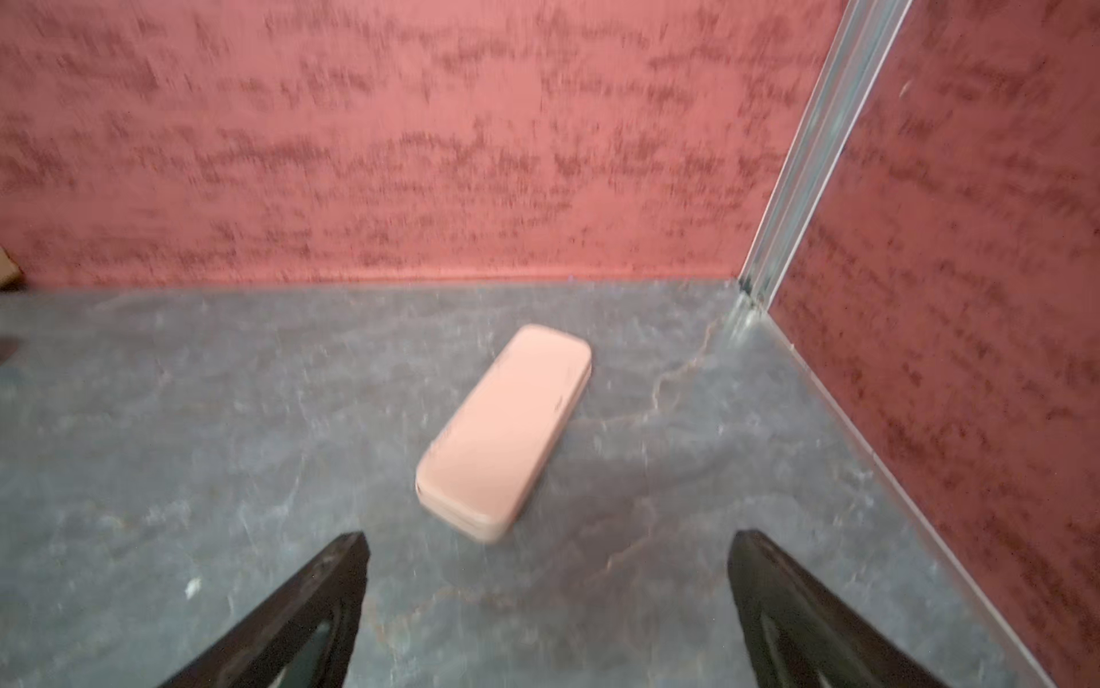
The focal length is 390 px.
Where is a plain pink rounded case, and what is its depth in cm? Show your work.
Location: (506, 429)
Edge pixels: (447, 522), (566, 333)
Apparent size = sqrt((566 - 447)**2 + (522 - 333)**2) = 223 px
True size ~ 16.5 cm
Depth = focal length * true size / apparent size = 390 * 16.5 / 223 = 28.9 cm
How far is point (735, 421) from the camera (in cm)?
31.2
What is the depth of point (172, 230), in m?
0.417
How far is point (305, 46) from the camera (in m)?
0.328
